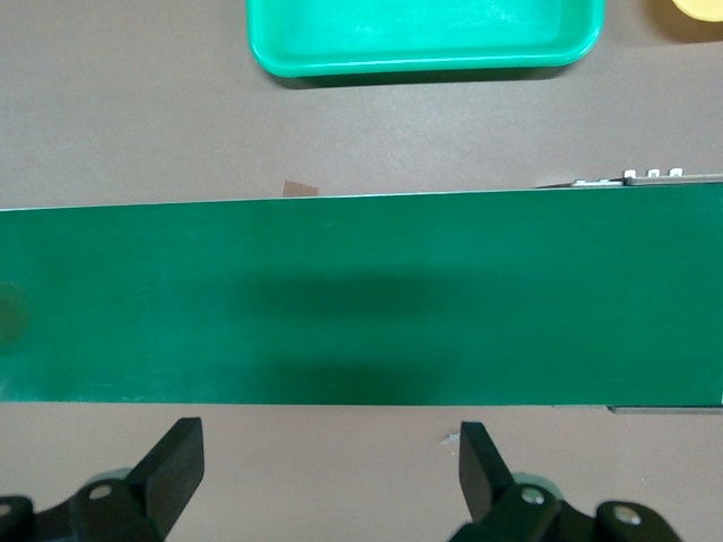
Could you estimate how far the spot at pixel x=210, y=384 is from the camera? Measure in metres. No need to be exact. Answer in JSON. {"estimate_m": 0.32}
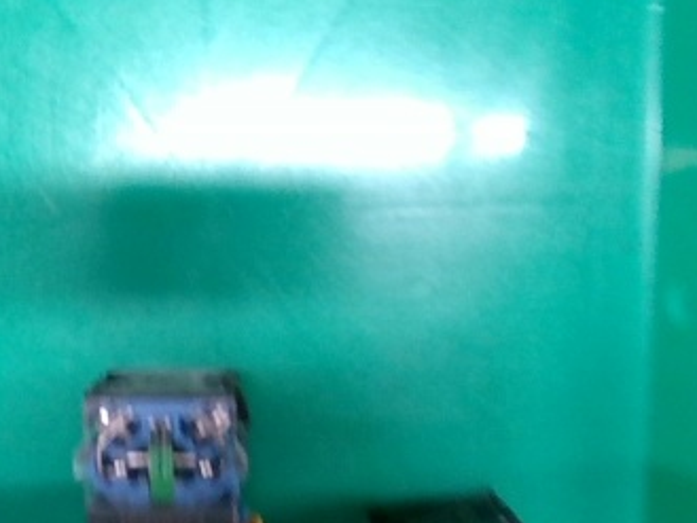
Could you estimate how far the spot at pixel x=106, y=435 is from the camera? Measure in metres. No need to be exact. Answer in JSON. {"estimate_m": 0.17}
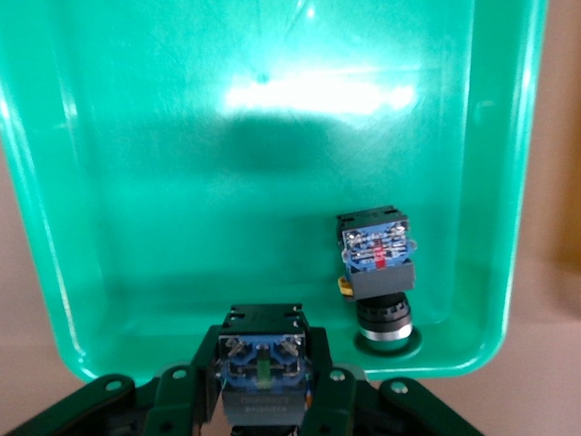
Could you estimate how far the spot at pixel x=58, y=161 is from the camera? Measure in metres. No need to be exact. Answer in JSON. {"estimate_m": 0.18}
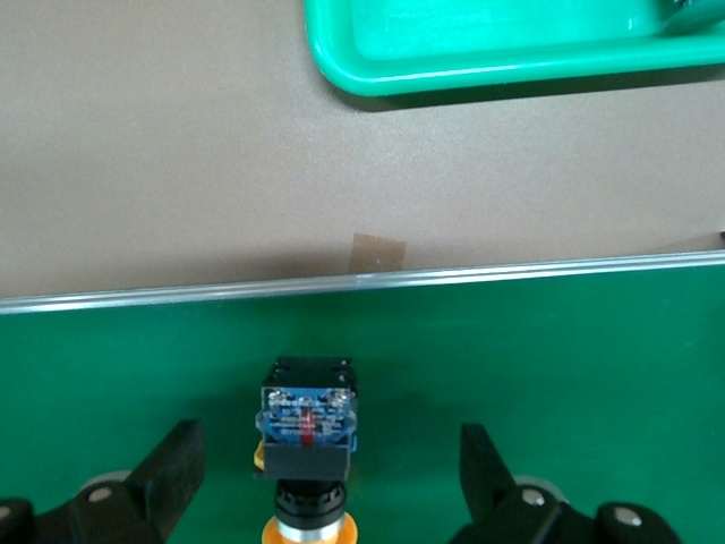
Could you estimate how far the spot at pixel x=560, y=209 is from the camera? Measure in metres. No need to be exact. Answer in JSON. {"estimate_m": 0.24}
